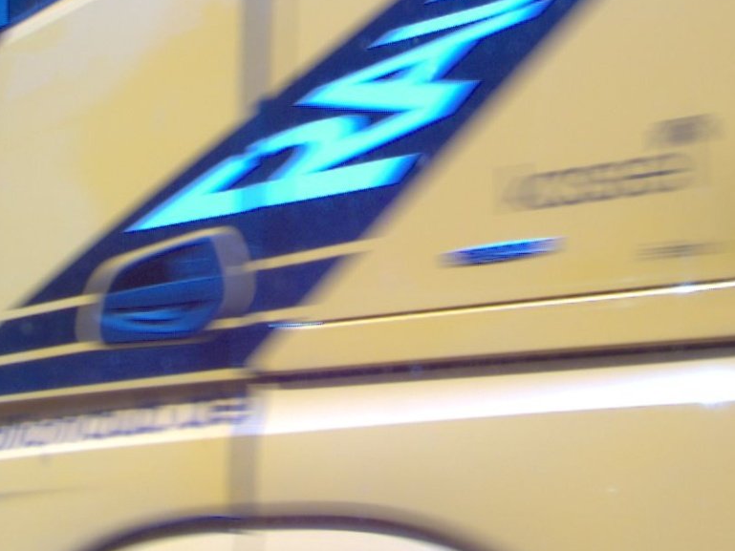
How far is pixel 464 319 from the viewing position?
5.36 ft

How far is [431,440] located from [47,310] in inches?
28.7

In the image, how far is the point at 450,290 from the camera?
1631 mm

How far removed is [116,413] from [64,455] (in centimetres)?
13

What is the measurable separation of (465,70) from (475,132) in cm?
8

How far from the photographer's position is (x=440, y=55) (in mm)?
1400

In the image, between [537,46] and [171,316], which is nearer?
[537,46]

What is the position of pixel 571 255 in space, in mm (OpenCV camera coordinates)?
(334, -28, 1573)

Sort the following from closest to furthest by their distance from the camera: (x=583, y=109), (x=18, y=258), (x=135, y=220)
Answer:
(x=583, y=109) < (x=135, y=220) < (x=18, y=258)

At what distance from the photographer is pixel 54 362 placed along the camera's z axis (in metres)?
1.62

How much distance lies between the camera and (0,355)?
1.71 meters

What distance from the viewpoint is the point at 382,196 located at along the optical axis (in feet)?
4.40

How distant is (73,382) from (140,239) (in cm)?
36

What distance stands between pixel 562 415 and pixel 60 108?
952 mm

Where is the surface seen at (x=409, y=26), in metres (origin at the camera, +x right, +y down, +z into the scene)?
(0.06, -0.32, 1.34)

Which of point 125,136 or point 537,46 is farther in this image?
point 125,136

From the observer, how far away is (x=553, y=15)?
1.29 meters

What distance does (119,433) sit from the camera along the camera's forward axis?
1364mm

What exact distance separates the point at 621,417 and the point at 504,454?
0.66 feet

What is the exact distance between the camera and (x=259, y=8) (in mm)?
1241

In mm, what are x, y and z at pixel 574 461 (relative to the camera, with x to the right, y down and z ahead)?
(345, 299, 1551)

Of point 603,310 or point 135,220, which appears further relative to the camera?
point 135,220

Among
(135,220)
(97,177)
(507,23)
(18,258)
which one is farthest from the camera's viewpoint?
(18,258)
